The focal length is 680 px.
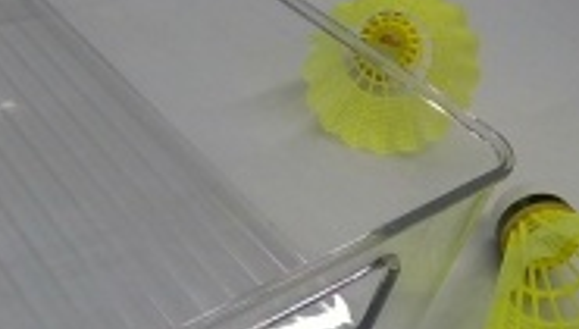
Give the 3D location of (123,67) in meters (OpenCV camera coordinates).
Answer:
(-0.071, -0.041, 0.287)

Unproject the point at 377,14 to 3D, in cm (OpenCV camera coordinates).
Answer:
(3.2, -5.6, 26.5)

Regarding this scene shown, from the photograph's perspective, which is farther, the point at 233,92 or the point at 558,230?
the point at 233,92

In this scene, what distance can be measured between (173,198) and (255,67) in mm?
98

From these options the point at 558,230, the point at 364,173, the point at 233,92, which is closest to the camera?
the point at 558,230

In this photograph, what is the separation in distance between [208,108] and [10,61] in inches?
3.30

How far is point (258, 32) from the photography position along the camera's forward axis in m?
0.33

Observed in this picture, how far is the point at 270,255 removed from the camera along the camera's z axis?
219 millimetres

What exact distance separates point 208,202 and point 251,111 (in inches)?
2.37

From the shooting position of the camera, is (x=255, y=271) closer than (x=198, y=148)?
Yes

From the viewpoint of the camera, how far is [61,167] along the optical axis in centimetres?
23.1

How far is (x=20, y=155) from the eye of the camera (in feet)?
0.76

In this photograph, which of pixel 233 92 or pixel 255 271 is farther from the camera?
pixel 233 92

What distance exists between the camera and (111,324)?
18.5cm

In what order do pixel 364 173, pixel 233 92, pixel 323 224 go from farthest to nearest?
pixel 233 92
pixel 364 173
pixel 323 224

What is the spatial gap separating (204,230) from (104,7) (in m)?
0.15

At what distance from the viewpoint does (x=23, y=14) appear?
1.005ft

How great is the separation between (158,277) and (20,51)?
0.446 ft

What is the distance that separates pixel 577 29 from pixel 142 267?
0.31 meters

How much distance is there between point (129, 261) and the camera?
8.03 inches

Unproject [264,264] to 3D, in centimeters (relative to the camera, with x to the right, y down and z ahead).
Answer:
(-0.8, 3.2, 21.5)

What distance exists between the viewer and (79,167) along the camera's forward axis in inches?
9.18

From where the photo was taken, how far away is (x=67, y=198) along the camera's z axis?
22.0 centimetres
